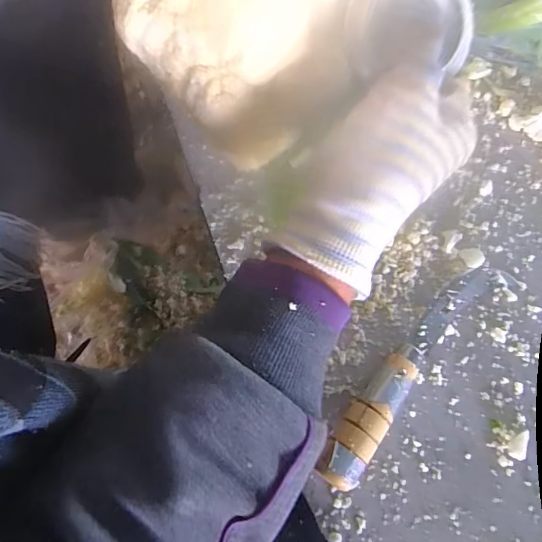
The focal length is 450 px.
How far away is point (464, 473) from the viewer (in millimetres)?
281

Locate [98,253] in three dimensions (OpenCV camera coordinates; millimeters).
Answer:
(-215, -22, 564)

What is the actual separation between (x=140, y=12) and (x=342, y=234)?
15.7 cm

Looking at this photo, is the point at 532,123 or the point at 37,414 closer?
the point at 37,414

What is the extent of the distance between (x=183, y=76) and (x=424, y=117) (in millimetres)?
130

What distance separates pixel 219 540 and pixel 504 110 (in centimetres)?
34.3

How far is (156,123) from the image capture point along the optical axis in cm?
70.1

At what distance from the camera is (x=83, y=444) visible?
7.34 inches

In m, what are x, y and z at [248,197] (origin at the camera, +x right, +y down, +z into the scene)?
(-0.017, -0.054, 0.330)

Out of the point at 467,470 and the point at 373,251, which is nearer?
the point at 373,251

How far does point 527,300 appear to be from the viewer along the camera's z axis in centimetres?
30.7

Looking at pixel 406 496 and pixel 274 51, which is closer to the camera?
pixel 274 51

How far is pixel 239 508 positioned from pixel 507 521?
0.631ft

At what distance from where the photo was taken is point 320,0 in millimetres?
216

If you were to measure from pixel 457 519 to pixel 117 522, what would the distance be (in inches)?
8.17

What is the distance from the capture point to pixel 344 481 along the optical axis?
0.254 meters

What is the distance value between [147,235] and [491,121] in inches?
16.59

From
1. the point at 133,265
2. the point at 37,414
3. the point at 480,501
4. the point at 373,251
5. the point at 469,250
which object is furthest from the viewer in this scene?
the point at 133,265

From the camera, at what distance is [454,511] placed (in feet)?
0.902

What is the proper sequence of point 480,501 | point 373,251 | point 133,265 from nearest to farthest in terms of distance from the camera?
point 373,251
point 480,501
point 133,265

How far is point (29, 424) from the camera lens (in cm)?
16.8

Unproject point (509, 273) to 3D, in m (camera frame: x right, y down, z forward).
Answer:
(0.164, 0.002, 0.312)

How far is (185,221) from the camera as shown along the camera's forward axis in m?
0.610
